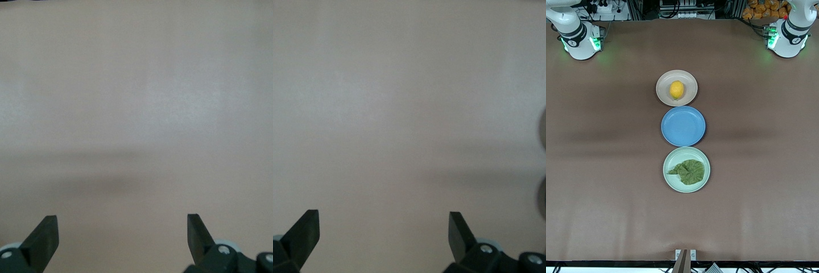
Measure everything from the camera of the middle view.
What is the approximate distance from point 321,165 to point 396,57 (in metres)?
0.38

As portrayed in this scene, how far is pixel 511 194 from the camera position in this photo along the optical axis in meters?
0.65

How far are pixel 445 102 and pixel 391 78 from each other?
0.543 ft

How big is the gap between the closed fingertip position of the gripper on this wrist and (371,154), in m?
0.48

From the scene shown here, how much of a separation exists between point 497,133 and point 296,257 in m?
0.61

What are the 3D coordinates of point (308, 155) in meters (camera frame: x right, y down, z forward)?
(-0.299, 0.056, 0.636)

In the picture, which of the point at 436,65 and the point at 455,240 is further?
the point at 436,65

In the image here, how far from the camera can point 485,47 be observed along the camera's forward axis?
2.036 feet

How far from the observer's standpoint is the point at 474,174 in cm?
64.3

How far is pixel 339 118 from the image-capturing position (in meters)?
0.63

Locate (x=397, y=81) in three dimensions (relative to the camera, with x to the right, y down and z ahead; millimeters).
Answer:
(-35, -155, 625)

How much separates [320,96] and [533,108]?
606 mm

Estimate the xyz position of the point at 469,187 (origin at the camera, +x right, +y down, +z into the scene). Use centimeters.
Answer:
(17.3, 14.9, 64.5)

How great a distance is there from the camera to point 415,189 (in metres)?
0.64

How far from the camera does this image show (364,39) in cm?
61.6

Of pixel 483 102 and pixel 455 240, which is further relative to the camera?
pixel 483 102

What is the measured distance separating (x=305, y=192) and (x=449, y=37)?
0.61m

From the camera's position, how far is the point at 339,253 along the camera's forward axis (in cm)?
65.5

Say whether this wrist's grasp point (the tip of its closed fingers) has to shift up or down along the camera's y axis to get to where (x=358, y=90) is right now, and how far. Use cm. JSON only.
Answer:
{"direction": "up", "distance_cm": 19.5}

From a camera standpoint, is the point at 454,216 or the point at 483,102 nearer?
the point at 454,216

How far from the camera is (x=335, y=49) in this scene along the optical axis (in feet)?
2.03

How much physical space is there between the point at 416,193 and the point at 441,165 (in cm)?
10.8

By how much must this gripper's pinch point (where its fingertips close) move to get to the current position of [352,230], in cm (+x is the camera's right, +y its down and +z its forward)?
(-15.4, 22.0, 48.8)

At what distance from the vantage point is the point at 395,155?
63.7 centimetres

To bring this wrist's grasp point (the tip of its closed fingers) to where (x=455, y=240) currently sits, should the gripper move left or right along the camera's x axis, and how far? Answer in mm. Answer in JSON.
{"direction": "right", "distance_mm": 46}
